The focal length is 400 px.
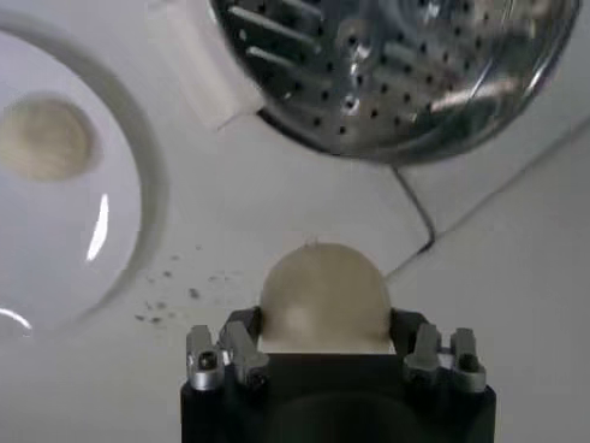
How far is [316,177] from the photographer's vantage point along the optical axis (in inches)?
20.01

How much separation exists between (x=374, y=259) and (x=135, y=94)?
0.36m

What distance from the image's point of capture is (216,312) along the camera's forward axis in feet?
1.68

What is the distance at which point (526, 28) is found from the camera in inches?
12.92

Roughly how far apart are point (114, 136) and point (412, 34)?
306 mm

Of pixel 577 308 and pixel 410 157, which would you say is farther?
pixel 577 308

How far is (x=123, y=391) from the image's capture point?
0.50 meters

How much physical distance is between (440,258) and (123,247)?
1.399 feet

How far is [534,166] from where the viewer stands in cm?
59.0

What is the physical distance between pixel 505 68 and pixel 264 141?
0.865 ft

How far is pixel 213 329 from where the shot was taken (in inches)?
20.17

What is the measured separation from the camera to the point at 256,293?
520 millimetres

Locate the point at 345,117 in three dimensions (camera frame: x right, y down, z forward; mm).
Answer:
(44, -91, 348)

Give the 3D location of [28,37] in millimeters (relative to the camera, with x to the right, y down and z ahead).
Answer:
(-264, -181, 400)

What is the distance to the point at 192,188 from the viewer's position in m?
0.47

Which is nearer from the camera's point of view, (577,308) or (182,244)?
(182,244)

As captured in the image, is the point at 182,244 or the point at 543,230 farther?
the point at 543,230
